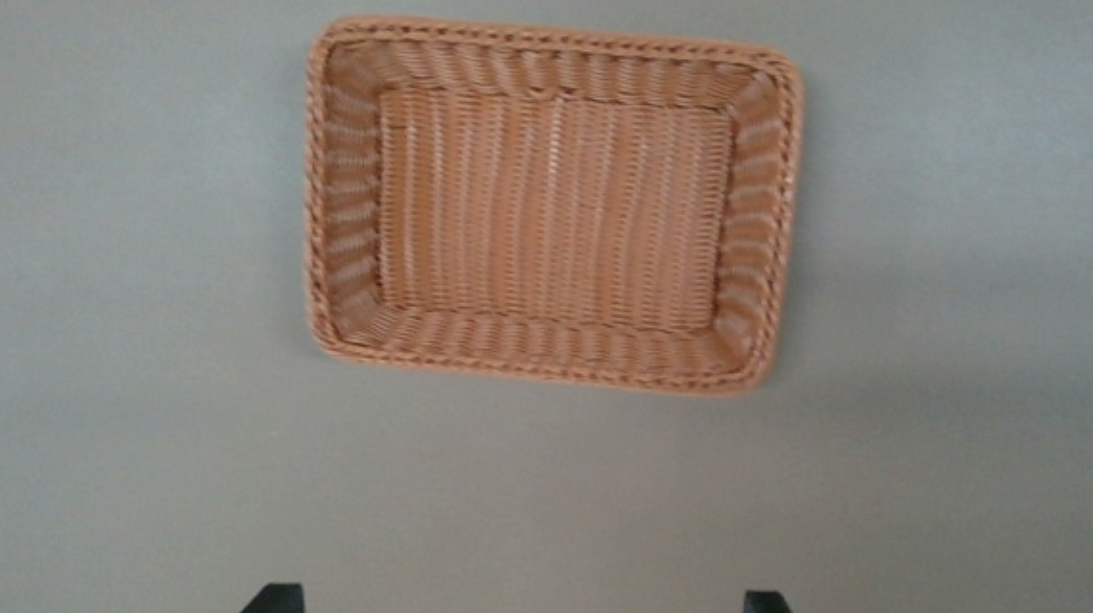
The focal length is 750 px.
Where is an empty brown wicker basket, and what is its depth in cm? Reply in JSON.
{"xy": [319, 192], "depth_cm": 53.4}
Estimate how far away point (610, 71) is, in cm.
53.1
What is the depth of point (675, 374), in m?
0.553
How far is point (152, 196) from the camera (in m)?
0.600
